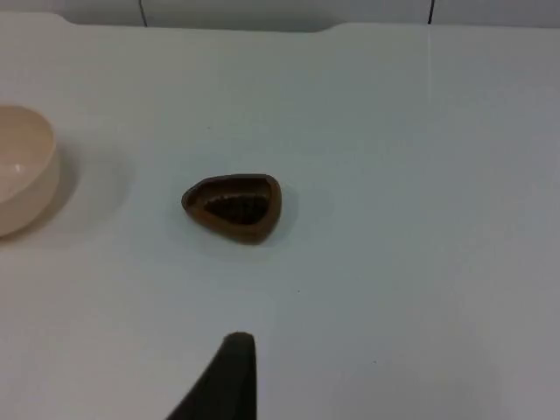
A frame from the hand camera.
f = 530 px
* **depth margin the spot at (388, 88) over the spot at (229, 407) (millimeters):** 551
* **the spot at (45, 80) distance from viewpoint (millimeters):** 662
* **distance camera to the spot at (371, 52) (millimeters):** 689
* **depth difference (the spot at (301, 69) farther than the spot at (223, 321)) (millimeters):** 229
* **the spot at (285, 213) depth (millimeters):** 513
